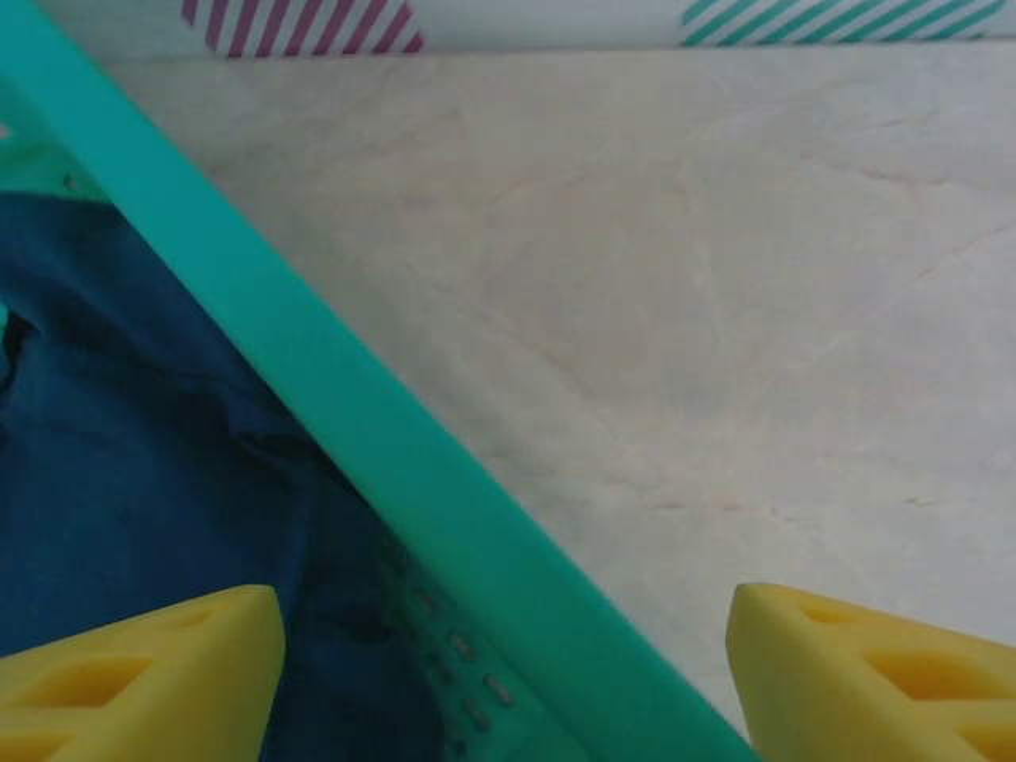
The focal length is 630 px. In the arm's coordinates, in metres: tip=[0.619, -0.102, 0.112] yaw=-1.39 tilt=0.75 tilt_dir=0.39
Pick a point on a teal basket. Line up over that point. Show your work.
Teal basket: pixel (365, 429)
Going straight down, the gripper lands at: (504, 619)
Offset right in the picture ≈ -0.013 m
Offset up in the picture ≈ 0.025 m
Picture right, in the arm's axes = (cos(yaw), sin(yaw)) = (cos(-1.39), sin(-1.39)) = (0.180, -0.984)
Picture up, in the arm's axes = (-sin(yaw), cos(yaw)) = (0.984, 0.180)
Move = offset right × picture right + offset up × picture up = -0.013 × (0.180, -0.984) + 0.025 × (0.984, 0.180) = (0.022, 0.017) m
Target = tip + move = (0.619, -0.102) + (0.022, 0.017) = (0.641, -0.085) m
Length of the move = √(0.022² + 0.017²) = 0.028 m
Lined up before the move (within 0.02 m)? 0.028 ≥ 0.02, so no
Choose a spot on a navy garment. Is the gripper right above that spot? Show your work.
Navy garment: pixel (143, 477)
Going straight down, the gripper lands at: (504, 619)
Offset right in the picture ≈ -0.086 m
Offset up in the picture ≈ 0.027 m
Picture right, in the arm's axes = (cos(yaw), sin(yaw)) = (cos(-1.39), sin(-1.39)) = (0.180, -0.984)
Picture up, in the arm's axes = (-sin(yaw), cos(yaw)) = (0.984, 0.180)
Move = offset right × picture right + offset up × picture up = -0.086 × (0.180, -0.984) + 0.027 × (0.984, 0.180) = (0.011, 0.089) m
Target = tip + move = (0.619, -0.102) + (0.011, 0.089) = (0.630, -0.013) m
Length of the move = √(0.011² + 0.089²) = 0.090 m
Lined up (within 0.02 m)? 0.090 ≥ 0.02, so no
